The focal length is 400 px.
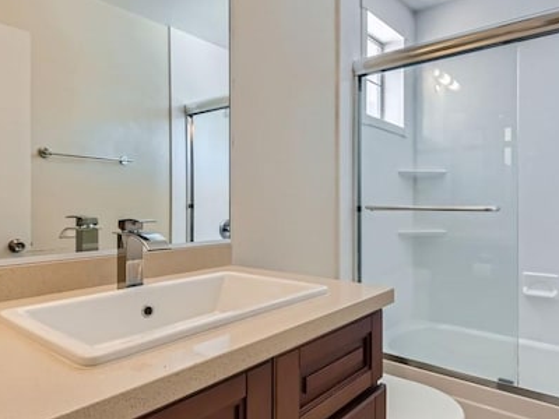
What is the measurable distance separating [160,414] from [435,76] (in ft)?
7.81

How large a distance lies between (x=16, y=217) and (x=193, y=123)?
575 millimetres

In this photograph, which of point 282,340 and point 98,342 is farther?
point 98,342

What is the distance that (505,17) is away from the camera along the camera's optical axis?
92.7 inches

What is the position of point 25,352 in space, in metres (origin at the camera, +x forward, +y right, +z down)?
(0.63, -0.36, 0.21)

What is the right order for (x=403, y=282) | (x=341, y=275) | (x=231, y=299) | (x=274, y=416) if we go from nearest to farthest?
(x=274, y=416) → (x=231, y=299) → (x=341, y=275) → (x=403, y=282)

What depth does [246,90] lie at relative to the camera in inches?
60.0

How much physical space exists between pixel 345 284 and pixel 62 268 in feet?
2.32

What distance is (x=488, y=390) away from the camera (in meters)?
1.61

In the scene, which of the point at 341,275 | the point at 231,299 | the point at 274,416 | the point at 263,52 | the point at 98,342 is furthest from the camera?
the point at 341,275

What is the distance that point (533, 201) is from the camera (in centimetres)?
229

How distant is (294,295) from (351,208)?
1286 mm

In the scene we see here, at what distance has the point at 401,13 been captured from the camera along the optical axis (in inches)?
101

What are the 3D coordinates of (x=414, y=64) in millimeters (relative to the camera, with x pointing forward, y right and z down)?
(2008, 703, -749)

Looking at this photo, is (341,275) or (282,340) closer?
(282,340)

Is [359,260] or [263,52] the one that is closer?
[263,52]

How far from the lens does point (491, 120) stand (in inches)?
88.0

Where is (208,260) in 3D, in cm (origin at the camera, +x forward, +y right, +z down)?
(136, -22, 17)

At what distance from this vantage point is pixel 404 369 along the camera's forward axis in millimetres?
1902

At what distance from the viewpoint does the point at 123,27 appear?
1.22 m

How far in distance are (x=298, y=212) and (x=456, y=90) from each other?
1328 mm

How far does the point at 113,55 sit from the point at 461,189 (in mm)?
1971

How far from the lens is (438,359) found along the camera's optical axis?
82.8 inches
